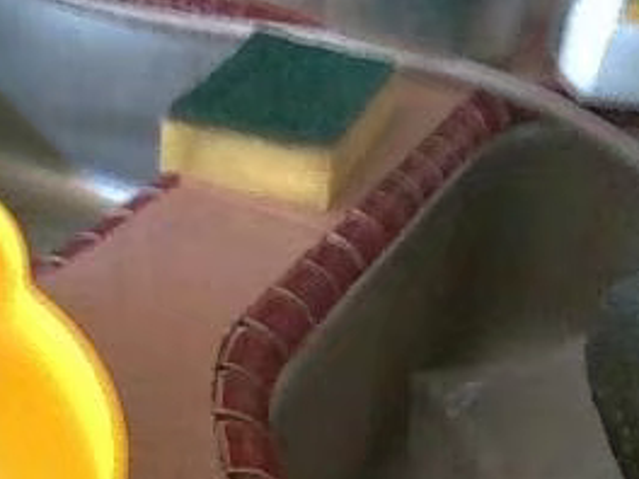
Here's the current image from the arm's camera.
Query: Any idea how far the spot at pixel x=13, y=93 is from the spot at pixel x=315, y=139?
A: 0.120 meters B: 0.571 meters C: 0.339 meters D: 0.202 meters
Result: C
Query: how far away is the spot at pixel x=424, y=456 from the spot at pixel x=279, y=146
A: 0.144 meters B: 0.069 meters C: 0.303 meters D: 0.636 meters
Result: A
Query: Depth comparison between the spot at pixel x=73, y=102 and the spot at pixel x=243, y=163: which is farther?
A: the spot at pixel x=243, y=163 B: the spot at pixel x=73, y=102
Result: B
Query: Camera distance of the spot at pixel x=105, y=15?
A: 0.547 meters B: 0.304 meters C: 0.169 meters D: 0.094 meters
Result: A
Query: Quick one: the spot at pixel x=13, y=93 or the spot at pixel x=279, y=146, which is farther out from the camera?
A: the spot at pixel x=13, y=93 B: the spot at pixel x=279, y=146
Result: A
